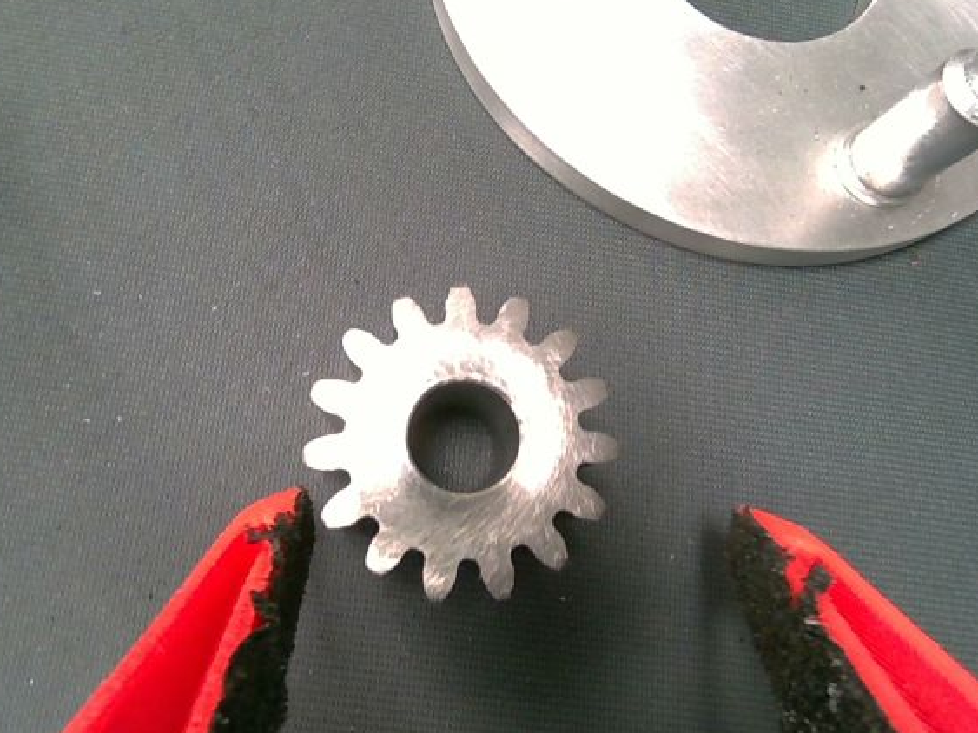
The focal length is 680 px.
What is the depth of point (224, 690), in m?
0.07
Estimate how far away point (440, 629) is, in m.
0.10
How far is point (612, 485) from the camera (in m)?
0.11
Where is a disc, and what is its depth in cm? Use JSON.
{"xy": [657, 106], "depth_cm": 12.2}
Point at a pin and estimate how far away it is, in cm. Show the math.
Position in the image: (919, 131)
Endpoints: (905, 96), (958, 161)
Size in the image = sqrt((958 - 905)**2 + (161 - 96)**2) = 84 px
True size ~ 1.3 cm
Distance = focal length * true size / size in the image = 680 * 1.3 / 84 = 10.5 cm
